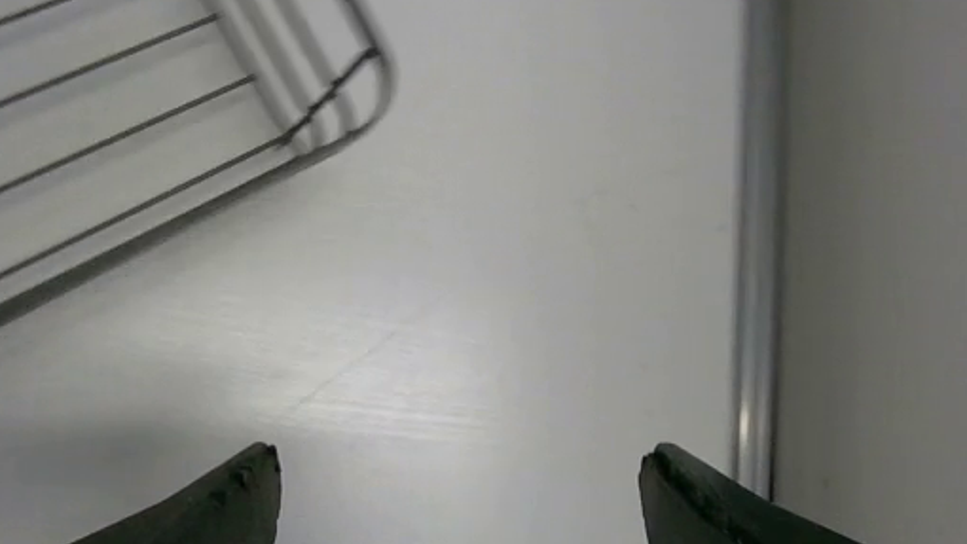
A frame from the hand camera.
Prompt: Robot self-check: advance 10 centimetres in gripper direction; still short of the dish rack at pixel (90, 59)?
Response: yes

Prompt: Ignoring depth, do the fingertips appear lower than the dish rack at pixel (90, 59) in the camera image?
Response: yes

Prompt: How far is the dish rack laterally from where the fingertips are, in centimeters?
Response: left by 16.0 centimetres

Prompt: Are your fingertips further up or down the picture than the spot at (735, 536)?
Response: up

